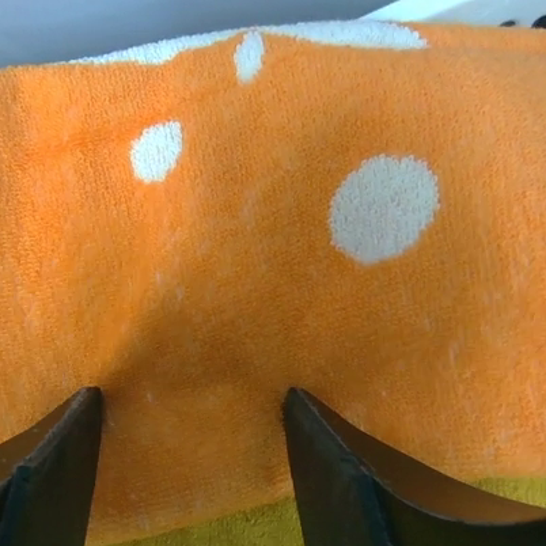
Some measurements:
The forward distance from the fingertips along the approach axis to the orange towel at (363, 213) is 35 millimeters.
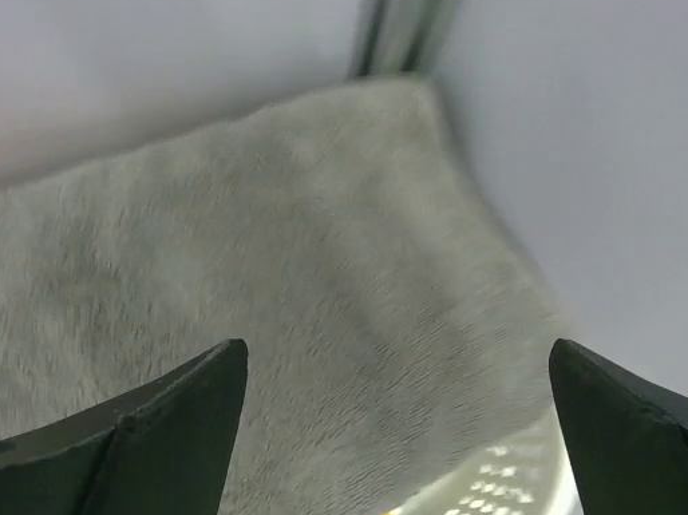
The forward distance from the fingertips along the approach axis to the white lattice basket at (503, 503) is 7 millimeters.
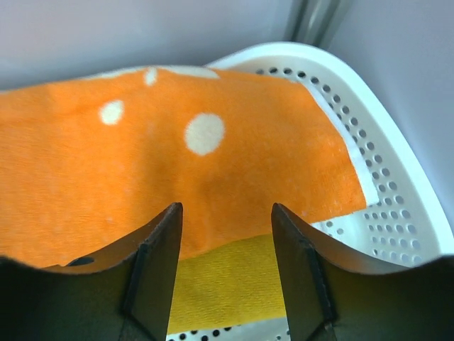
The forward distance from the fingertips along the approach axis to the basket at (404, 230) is 22 millimeters.
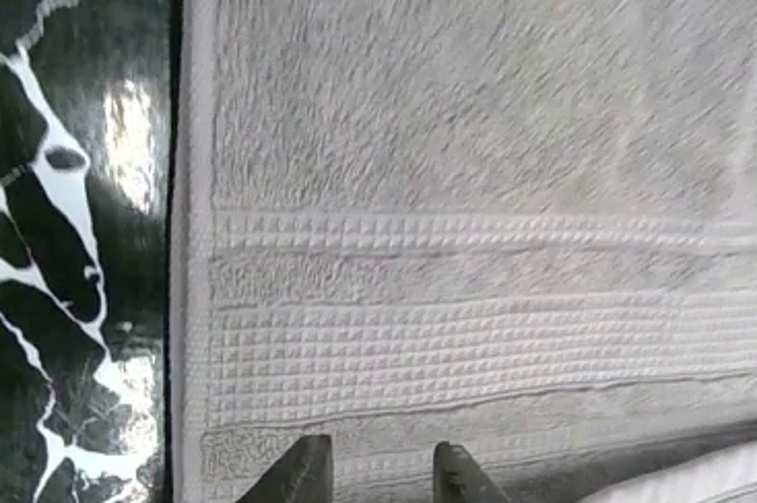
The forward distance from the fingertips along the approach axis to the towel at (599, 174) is 107 millimeters.
